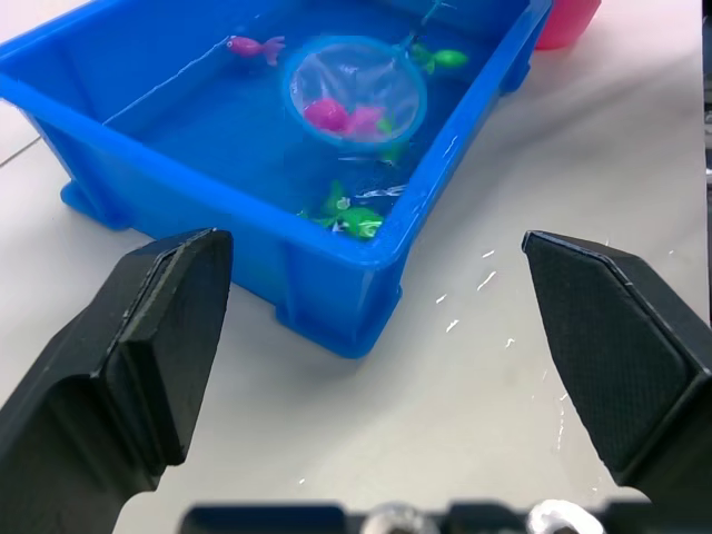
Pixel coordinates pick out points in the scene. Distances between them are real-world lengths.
**Question:** How long would a straight line from pixel (303,56) to pixel (376,122) be? Tell me briefly.
**Answer:** About 1.9in.

**Question:** Pixel (303,56) closer than 10in to the lens? (Y/N)
**Answer:** Y

**Question:** Find the distance between pixel (42,29) and the camera. Tell me briefly.
**Answer:** That's 7.4in.

**Question:** distance camera pixel (255,209)
Tell me briefly.
**Answer:** That's 5.6in.

**Question:** For this image, determine the depth of pixel (553,308). Tell me briefly.
**Answer:** About 3.5in.

**Question:** How far is pixel (303,199) from me, looking through this camera? Tell me briefly.
**Answer:** Depth: 9.1in.

